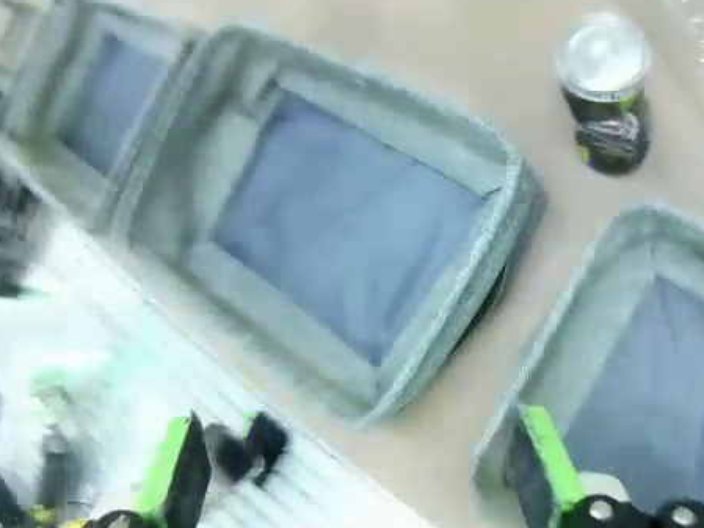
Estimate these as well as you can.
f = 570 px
(1) Range to the dark can at pixel column 606, row 93? Report lengths in centimetres.
Solution: 28.1
(2) Range to the basket at pixel column 657, row 227? Report lengths in centimetres.
Solution: 33.2
(3) Range to the point at column 579, row 105? Report lengths in centimetres.
Solution: 30.3
